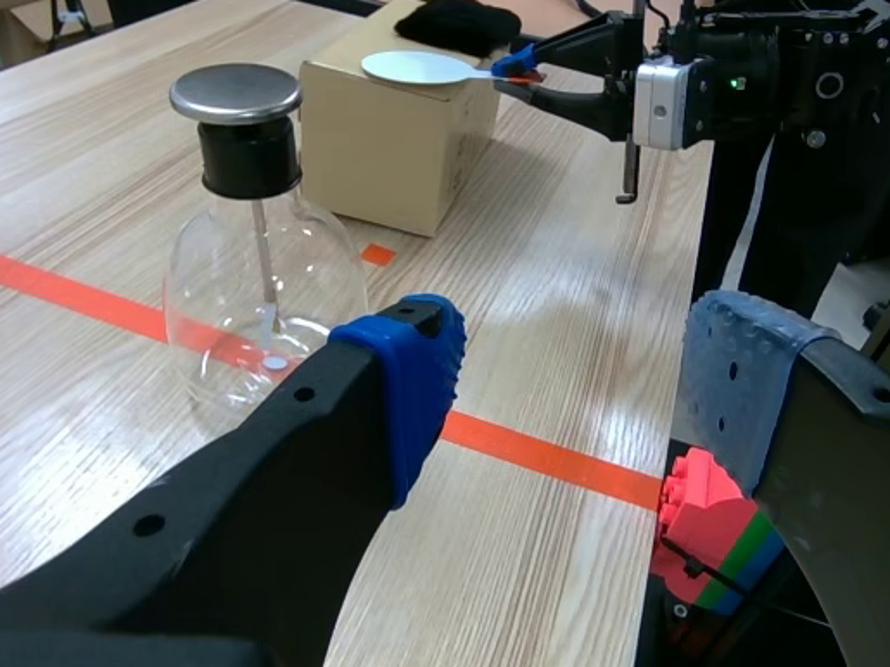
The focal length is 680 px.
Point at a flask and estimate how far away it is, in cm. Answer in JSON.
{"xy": [263, 275], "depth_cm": 30.5}
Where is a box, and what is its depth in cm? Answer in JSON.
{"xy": [389, 152], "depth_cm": 43.5}
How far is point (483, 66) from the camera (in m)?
0.47
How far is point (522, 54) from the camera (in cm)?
40.8
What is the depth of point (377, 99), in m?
0.41
